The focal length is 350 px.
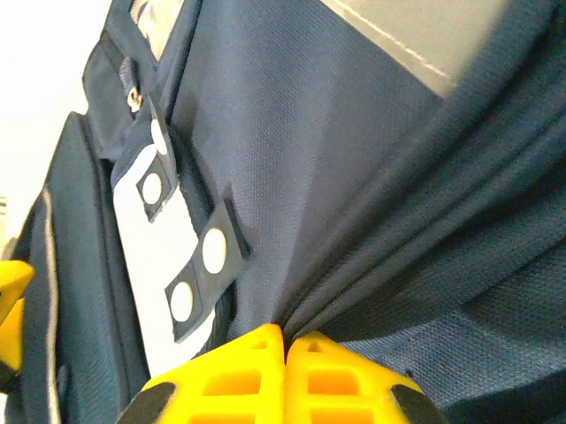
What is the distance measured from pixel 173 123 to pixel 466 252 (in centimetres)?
14.2

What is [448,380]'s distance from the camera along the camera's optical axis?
0.259 feet

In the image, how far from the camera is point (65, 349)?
212 millimetres

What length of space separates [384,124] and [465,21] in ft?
0.088

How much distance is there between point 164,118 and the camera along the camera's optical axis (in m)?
0.167

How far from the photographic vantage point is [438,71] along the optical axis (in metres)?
0.078

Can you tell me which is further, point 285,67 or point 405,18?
point 285,67

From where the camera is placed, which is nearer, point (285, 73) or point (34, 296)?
point (285, 73)

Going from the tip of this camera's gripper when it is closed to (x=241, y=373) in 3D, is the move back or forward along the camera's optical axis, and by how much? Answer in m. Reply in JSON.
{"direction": "back", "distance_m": 0.022}

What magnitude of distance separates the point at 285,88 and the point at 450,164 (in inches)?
2.25

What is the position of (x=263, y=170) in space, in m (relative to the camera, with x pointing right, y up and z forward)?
(-0.006, 0.015, 0.113)

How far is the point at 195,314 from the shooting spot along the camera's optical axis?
13.0 centimetres

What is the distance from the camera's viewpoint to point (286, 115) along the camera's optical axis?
0.109 m

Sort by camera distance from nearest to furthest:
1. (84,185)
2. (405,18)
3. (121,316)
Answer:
1. (405,18)
2. (121,316)
3. (84,185)

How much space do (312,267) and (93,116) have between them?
215 millimetres

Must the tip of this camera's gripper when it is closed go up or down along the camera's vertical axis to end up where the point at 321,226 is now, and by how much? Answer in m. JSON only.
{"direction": "up", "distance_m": 0.033}

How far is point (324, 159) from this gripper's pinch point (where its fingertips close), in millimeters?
53

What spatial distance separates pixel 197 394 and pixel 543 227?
7.2 centimetres

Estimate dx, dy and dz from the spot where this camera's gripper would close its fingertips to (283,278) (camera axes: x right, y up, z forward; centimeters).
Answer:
(0.0, 1.7, 0.9)

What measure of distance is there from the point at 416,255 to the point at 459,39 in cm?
4.8

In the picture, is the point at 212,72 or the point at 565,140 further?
the point at 212,72

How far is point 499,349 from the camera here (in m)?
0.073

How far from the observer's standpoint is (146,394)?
61 mm

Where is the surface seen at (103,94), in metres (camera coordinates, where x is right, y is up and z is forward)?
(-0.120, 0.080, 0.231)

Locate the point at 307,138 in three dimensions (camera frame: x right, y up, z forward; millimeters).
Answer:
(7, 23, 102)

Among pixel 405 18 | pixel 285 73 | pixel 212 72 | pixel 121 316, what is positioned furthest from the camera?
pixel 121 316

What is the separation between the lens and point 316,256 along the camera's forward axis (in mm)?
92
